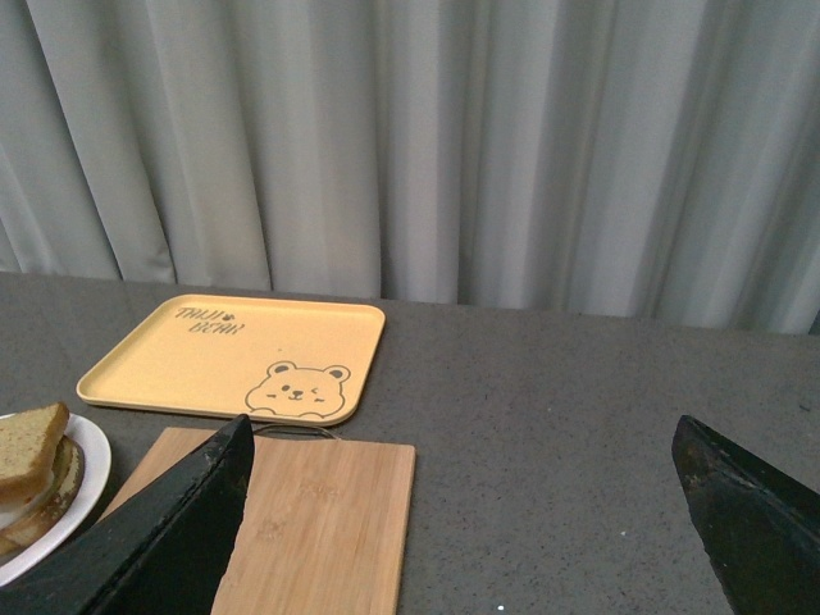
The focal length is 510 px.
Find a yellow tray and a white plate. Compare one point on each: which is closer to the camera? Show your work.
Yellow tray: pixel (279, 361), depth ≈ 59.2 cm
White plate: pixel (81, 429), depth ≈ 45.9 cm
Compare the depths: 45.9 < 59.2
Answer: white plate
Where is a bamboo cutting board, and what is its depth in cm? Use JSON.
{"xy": [320, 538], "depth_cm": 37.5}
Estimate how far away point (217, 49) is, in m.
0.567
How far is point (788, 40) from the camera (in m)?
0.516
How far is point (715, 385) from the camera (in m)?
0.555
